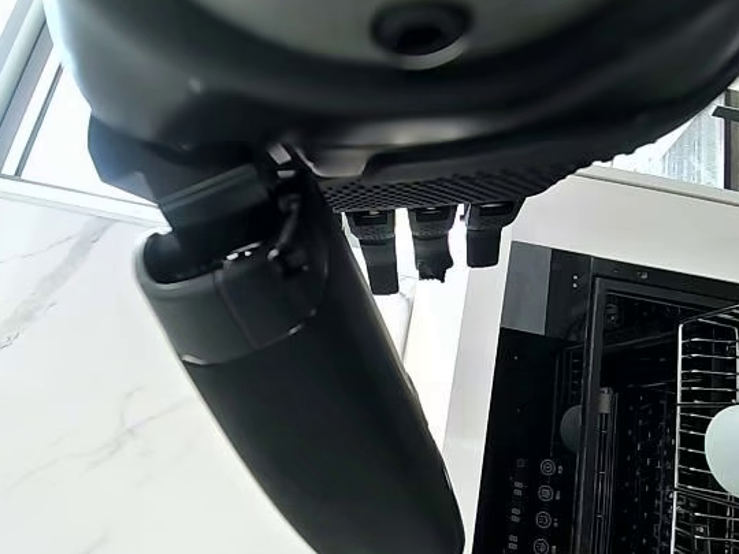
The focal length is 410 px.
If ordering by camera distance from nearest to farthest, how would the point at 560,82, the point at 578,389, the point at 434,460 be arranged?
the point at 560,82 → the point at 434,460 → the point at 578,389

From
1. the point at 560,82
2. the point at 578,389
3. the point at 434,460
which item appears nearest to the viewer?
the point at 560,82

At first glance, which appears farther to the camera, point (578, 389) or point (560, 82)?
point (578, 389)

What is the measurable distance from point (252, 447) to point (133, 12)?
57 millimetres

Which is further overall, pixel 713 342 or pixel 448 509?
pixel 713 342

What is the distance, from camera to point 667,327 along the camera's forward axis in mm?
446

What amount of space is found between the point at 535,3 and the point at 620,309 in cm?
48.6

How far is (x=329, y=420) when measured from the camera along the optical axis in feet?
0.206

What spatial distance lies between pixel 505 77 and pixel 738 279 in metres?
0.571

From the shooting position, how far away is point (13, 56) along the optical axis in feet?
3.336

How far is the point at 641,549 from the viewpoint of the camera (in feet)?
1.295

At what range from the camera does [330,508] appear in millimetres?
68

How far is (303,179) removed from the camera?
2.42 inches

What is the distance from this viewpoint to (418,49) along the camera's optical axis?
4.6 cm

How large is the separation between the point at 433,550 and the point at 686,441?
473 mm

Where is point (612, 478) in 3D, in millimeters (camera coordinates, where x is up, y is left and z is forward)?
(-208, -252, 413)

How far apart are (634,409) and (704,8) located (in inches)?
19.25

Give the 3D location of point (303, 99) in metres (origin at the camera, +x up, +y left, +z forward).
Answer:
(0.020, 0.007, 0.049)

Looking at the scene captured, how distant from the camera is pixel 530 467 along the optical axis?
40.4cm

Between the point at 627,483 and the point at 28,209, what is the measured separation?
1142 mm

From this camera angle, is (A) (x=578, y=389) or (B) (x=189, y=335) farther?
(A) (x=578, y=389)

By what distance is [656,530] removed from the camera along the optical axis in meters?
0.398

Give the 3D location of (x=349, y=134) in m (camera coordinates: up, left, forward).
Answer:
(0.017, 0.002, 0.053)
